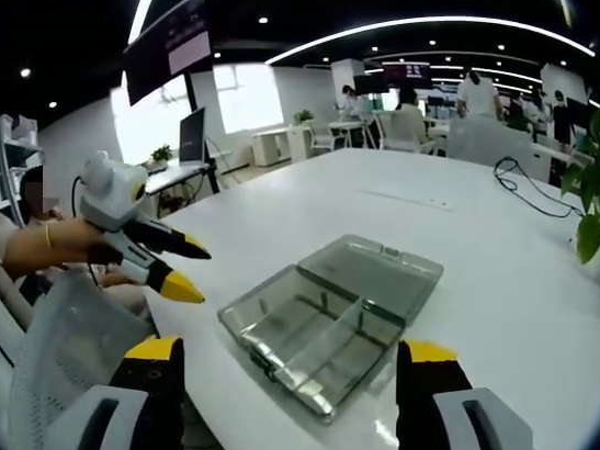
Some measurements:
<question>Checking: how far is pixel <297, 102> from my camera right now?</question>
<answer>5.418 m</answer>
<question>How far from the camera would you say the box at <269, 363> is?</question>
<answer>0.165 m</answer>
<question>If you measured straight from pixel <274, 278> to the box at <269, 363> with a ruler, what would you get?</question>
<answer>0.118 m</answer>
